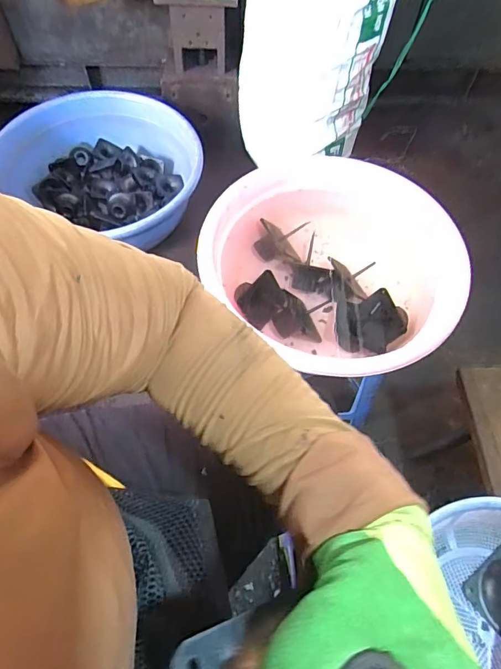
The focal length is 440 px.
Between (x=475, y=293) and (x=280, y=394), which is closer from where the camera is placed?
(x=280, y=394)

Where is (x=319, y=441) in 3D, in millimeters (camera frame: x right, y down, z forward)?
(38, 58, 241)

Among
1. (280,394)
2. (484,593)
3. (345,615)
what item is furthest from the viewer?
(484,593)

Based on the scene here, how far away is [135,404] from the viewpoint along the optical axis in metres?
0.500

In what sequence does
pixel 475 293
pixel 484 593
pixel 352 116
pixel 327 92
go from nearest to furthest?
pixel 484 593
pixel 327 92
pixel 352 116
pixel 475 293

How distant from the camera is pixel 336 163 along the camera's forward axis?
84.6 cm

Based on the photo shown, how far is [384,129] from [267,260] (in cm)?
137.5

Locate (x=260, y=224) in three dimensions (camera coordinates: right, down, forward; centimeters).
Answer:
(1.9, -20.6, 82.9)

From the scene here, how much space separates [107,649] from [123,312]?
15.6 centimetres

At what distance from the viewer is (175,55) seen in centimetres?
142.2

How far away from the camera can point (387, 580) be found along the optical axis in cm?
17.6

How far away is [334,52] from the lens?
1.170m

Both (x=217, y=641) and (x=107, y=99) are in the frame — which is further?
(x=107, y=99)

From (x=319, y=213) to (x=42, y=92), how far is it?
139.6 centimetres

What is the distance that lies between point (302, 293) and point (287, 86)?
828 millimetres

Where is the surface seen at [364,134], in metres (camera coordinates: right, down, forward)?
(0.485, -0.850, 1.885)

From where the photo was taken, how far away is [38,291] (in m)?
0.185

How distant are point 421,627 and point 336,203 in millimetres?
789

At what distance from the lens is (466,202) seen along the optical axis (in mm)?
1671

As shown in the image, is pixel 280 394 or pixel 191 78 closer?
pixel 280 394

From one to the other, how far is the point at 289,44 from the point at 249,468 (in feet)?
4.257

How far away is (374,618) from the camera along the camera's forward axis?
6.40 inches

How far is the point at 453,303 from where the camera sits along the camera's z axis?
2.205 ft
